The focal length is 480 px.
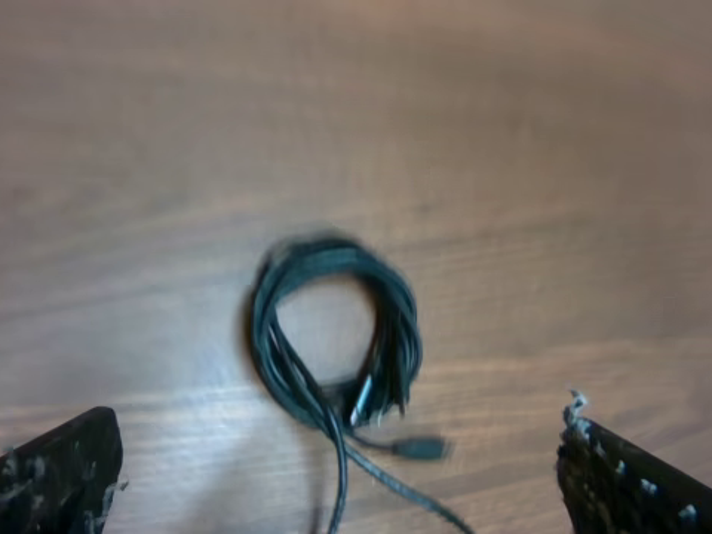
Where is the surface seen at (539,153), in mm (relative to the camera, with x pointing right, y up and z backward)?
(168, 104, -446)

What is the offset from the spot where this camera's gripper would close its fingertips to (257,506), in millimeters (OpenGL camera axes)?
(-51, -95, -162)

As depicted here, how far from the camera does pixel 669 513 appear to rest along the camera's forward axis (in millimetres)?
65

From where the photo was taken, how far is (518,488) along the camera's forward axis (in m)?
0.32

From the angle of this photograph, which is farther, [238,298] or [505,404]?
[505,404]

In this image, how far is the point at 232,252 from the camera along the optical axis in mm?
298

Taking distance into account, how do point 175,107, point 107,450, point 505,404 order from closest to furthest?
point 107,450 → point 175,107 → point 505,404

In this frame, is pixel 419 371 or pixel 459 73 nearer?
pixel 419 371

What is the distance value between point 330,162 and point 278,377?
16.3 centimetres

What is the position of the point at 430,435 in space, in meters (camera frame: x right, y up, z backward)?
(0.048, -0.109, -0.311)

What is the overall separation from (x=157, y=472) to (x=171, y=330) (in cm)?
7.4

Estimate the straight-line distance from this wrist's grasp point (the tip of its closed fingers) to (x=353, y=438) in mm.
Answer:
207

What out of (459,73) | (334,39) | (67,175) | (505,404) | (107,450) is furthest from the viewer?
(459,73)

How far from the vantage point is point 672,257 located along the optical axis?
47.6 centimetres

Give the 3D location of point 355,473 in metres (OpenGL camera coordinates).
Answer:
(-0.001, -0.122, -0.284)

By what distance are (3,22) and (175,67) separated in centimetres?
10.1

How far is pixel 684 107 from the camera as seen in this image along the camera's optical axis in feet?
1.91

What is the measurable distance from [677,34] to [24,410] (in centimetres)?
80.3

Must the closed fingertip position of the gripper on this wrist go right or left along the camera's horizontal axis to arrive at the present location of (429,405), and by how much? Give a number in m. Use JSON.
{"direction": "right", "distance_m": 0.051}

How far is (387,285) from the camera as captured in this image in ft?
1.01

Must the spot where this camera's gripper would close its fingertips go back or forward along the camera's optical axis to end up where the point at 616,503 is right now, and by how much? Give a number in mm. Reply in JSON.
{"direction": "back", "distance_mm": 17}

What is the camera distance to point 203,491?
250 millimetres

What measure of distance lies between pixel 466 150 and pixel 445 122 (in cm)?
3.0

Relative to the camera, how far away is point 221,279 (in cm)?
29.0

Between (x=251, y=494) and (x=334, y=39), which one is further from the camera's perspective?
(x=334, y=39)

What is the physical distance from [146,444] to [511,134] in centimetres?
38.0

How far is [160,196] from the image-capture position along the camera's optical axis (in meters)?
0.29
